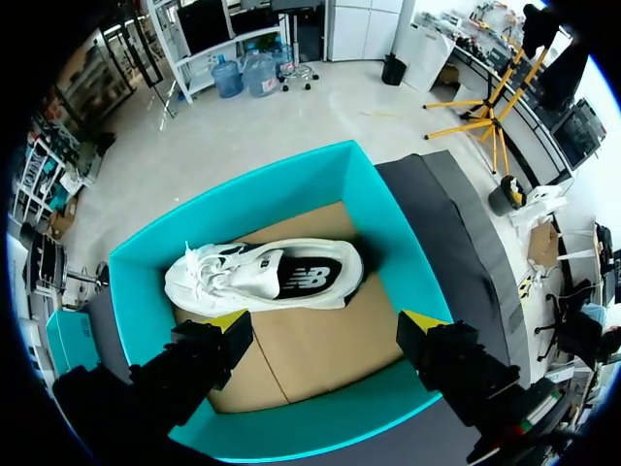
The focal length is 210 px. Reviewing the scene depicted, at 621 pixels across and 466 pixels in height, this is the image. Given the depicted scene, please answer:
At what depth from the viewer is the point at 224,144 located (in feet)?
4.319

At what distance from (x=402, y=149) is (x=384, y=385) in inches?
59.58

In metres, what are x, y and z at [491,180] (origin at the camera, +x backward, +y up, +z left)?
(-1.333, 0.531, -1.490)

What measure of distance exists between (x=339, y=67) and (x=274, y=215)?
2.402m

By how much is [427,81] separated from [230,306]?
2525mm

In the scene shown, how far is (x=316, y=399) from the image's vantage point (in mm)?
235

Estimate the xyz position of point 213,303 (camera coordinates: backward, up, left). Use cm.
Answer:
(-20.4, -7.5, 13.1)

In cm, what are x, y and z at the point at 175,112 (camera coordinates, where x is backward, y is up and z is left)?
(-147.9, 142.6, 169.5)

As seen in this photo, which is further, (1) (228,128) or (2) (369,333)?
(1) (228,128)

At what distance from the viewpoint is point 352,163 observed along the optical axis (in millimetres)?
238

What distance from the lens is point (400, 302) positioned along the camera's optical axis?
10.28 inches

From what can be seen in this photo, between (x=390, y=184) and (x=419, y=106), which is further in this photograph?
(x=419, y=106)

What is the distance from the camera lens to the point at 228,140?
132.7 cm

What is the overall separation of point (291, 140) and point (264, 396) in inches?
57.40

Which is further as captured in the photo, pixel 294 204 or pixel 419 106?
pixel 419 106

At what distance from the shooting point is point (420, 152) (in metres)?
1.358

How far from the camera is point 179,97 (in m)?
1.495

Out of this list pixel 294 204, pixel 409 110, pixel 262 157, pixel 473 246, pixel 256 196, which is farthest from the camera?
pixel 409 110

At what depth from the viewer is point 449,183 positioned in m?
0.372

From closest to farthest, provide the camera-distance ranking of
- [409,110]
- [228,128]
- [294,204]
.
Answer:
1. [294,204]
2. [228,128]
3. [409,110]

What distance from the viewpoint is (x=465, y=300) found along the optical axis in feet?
0.983

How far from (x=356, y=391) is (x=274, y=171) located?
30.1 cm

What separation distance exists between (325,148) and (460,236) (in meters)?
0.306
